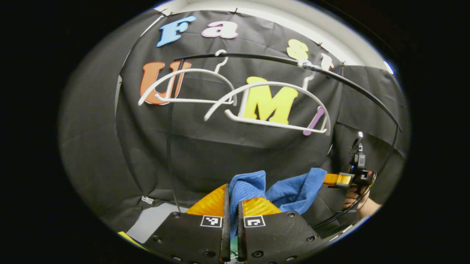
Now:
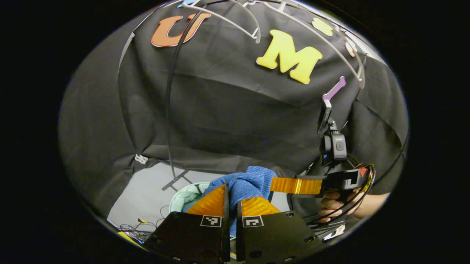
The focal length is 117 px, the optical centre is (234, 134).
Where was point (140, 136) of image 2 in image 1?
[144, 182]
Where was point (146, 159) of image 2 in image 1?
[152, 200]
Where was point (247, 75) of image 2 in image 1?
[232, 131]
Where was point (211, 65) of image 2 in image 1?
[199, 126]
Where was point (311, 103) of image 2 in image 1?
[293, 142]
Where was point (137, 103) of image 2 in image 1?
[139, 155]
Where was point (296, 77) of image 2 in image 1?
[275, 122]
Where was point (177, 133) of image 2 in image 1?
[178, 181]
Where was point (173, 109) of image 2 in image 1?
[173, 162]
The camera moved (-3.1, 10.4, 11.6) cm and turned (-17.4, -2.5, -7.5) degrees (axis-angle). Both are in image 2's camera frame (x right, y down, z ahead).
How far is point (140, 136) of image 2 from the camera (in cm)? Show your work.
Same point in image 1: (144, 182)
Lens distortion: too large to triangulate
Depth by eye ≈ 65.3 cm
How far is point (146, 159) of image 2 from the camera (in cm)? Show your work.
Same point in image 1: (152, 200)
Lens distortion: too large to triangulate
Depth by eye ≈ 79.8 cm
